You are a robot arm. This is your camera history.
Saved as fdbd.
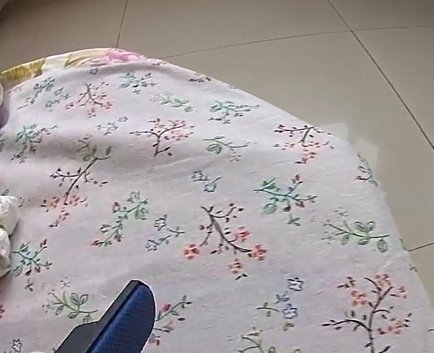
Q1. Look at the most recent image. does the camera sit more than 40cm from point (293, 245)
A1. No

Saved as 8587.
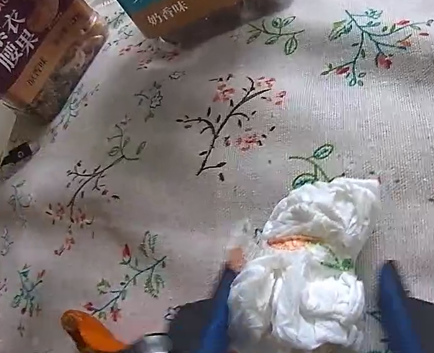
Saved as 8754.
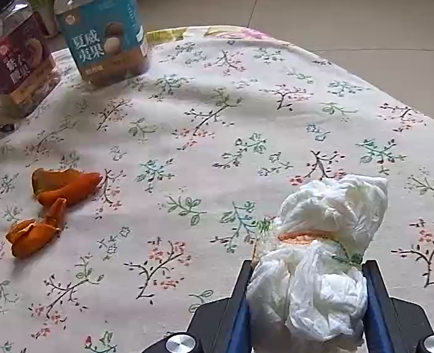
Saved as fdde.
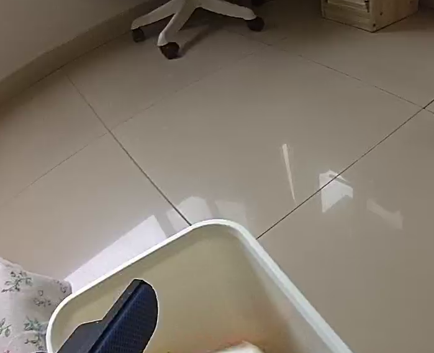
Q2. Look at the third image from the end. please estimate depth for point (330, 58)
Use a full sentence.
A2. The distance from the camera to point (330, 58) comes out to 16.3cm.

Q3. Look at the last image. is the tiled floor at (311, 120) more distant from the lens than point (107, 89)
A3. No

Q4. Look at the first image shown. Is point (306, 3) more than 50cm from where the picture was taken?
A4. Yes

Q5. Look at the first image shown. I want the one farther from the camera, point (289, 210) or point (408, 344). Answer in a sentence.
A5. Depth comparison of point (289, 210) and point (408, 344): the farther is point (289, 210).

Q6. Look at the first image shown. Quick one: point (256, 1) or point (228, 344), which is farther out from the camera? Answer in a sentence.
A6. Checking point (228, 344) against point (256, 1), the farther from the camera turns out to be point (256, 1).

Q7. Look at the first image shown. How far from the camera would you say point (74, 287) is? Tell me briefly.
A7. The depth of point (74, 287) is 25.1cm.

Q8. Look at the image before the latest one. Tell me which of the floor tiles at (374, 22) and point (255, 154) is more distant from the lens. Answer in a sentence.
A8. As for the floor tiles at (374, 22) and point (255, 154), the farther away is the floor tiles at (374, 22).

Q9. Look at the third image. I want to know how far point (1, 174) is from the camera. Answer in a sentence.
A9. From where the picture was taken, point (1, 174) is about 42.5cm away.

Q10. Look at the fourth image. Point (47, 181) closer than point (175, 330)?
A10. No

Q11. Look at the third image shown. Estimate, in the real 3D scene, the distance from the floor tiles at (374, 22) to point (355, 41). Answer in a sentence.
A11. The direct distance between the floor tiles at (374, 22) and point (355, 41) works out to 13.2cm.

